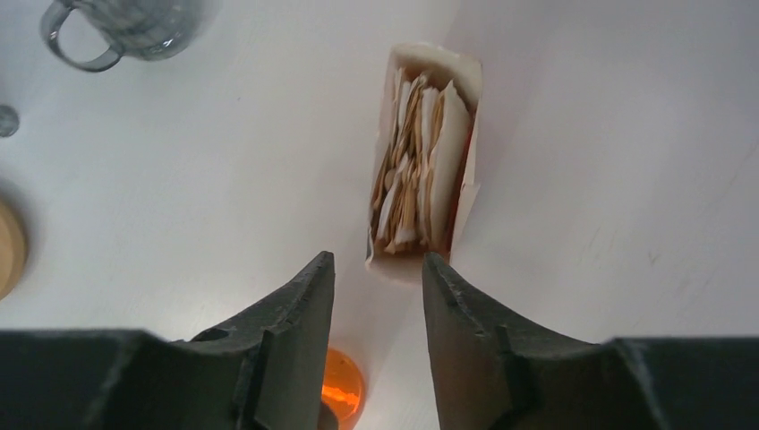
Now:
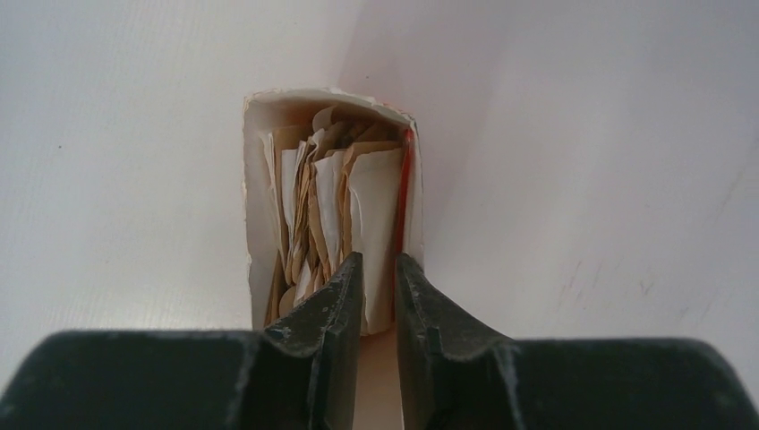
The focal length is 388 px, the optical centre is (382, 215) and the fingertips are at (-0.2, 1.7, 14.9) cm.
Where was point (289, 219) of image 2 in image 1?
[400, 122]
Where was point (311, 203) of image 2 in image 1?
[417, 112]
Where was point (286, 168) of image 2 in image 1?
[404, 93]
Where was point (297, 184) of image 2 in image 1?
[409, 102]
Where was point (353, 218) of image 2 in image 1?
[440, 133]
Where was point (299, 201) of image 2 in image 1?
[408, 112]
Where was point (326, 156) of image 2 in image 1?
[429, 88]
